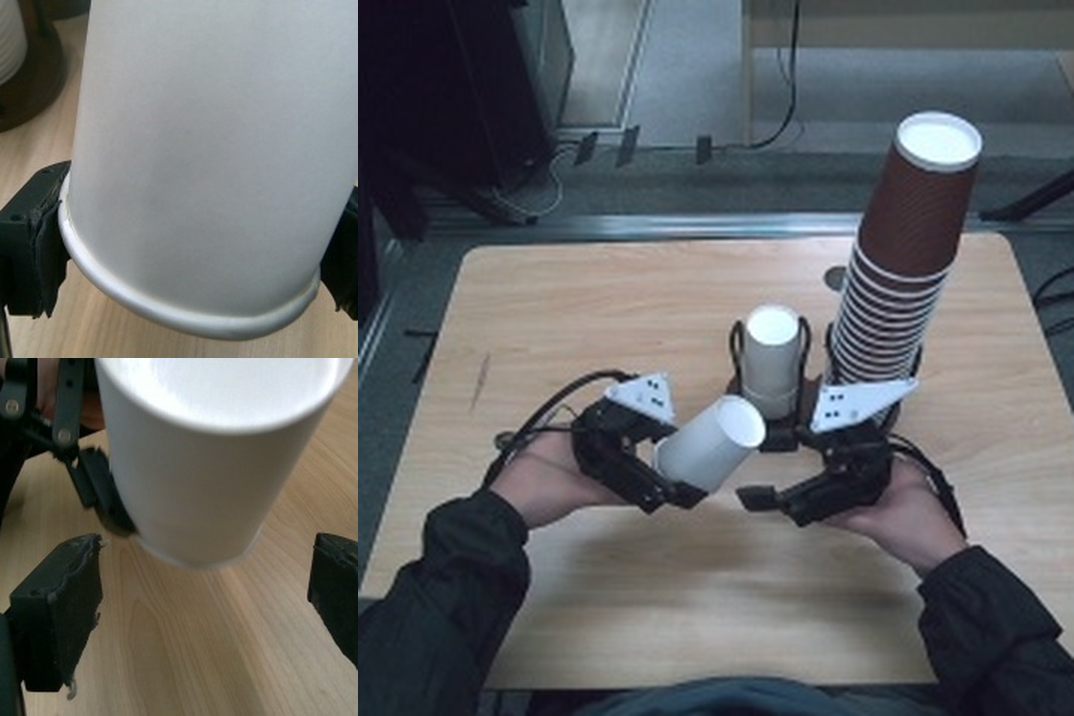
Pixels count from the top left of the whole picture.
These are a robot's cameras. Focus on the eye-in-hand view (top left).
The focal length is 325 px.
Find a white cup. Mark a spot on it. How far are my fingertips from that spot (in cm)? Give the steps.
Where the fingertips would meet: pixel (176, 200), depth ≈ 11.4 cm
White cup: pixel (221, 149), depth ≈ 5.5 cm
Ahead = object depth − fingertip depth = 5.5 − 11.4 = -5.9 cm
Right of the fingertips ≈ 0.3 cm
Down from the fingertips ≈ -1.2 cm
Distance = √(ahead² + right² + down²) = √((-5.9)² + 0.3² + (-1.2)²) = 6.0 cm
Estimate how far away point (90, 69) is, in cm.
6.3
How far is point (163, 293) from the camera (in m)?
0.069
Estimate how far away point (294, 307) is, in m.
0.074
